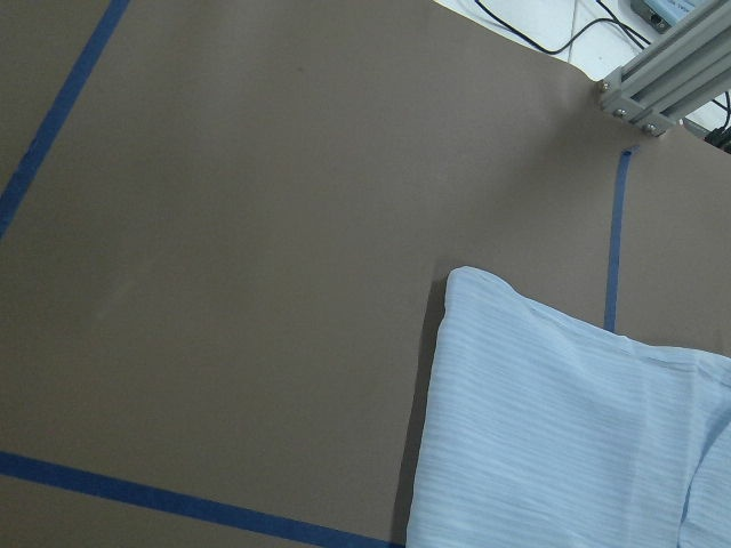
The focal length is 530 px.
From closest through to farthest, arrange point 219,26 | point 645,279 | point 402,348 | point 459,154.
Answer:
point 402,348 → point 219,26 → point 459,154 → point 645,279

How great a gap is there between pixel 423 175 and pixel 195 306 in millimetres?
182

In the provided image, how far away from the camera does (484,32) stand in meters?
0.442

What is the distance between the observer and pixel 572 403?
369 mm

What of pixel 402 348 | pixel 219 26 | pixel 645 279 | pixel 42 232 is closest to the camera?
pixel 42 232

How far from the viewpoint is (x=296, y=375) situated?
1.013 feet

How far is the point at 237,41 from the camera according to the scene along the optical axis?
14.16 inches

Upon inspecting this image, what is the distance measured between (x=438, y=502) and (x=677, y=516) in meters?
0.188

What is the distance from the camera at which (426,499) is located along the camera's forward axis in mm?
312

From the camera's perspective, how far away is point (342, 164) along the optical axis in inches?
14.18

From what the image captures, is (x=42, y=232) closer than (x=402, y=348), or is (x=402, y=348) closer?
(x=42, y=232)

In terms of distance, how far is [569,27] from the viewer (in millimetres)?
641

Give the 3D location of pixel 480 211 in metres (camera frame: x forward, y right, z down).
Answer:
(0.388, 0.083, -0.048)

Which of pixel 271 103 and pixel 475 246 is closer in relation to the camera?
pixel 271 103

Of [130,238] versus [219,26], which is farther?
[219,26]

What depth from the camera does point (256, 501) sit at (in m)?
0.283

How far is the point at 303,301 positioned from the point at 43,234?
0.145 m

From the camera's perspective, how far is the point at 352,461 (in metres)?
0.305

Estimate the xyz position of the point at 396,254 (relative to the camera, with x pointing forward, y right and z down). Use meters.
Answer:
(0.355, 0.021, -0.015)

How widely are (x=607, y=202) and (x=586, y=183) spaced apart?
0.076 feet

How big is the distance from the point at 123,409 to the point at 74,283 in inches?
2.84

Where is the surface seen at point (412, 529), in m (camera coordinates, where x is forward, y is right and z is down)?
(0.304, 0.027, 0.144)

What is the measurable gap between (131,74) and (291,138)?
0.104m
